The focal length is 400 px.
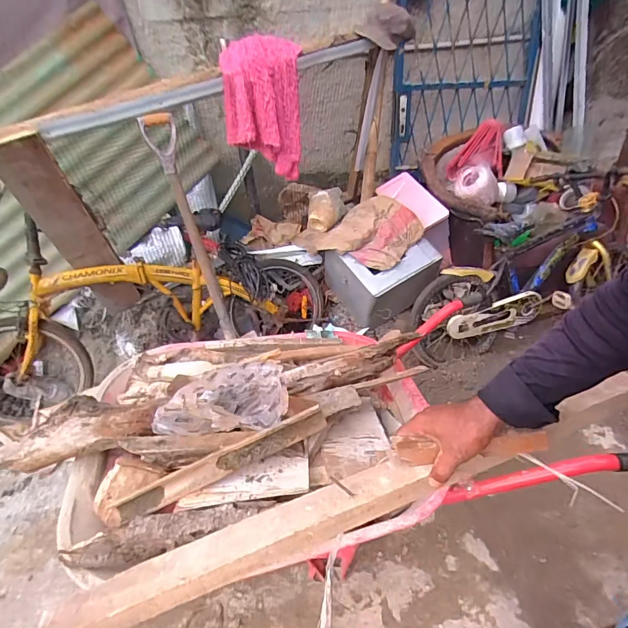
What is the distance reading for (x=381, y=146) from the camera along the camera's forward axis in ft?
7.218

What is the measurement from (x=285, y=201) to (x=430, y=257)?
0.982 meters

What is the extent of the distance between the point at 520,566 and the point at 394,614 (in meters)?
0.381

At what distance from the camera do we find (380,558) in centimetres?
113.9

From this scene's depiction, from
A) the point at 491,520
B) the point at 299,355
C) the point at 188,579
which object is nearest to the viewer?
the point at 188,579

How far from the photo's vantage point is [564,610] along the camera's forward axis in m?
1.027

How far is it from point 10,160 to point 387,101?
1.656 metres

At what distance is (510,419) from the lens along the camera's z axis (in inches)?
17.89

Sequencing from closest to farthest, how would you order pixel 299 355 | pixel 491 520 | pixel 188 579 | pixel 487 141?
pixel 188 579
pixel 299 355
pixel 491 520
pixel 487 141

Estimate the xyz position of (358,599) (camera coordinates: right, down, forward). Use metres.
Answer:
(0.120, 0.758, 1.059)

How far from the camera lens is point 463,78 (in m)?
2.034

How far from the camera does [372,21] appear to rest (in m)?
1.358

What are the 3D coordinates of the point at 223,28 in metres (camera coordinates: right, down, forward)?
(-0.402, -1.265, 1.784)

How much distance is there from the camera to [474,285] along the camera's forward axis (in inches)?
63.45

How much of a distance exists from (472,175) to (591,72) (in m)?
1.074

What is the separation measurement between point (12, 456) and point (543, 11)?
2680 mm

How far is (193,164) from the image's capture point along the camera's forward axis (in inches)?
68.81

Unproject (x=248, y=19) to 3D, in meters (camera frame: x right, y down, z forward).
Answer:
(-0.292, -1.314, 1.797)

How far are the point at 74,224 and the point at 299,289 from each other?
896 millimetres

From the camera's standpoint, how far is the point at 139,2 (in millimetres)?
1642

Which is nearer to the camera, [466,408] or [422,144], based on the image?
[466,408]

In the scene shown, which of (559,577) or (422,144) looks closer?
(559,577)
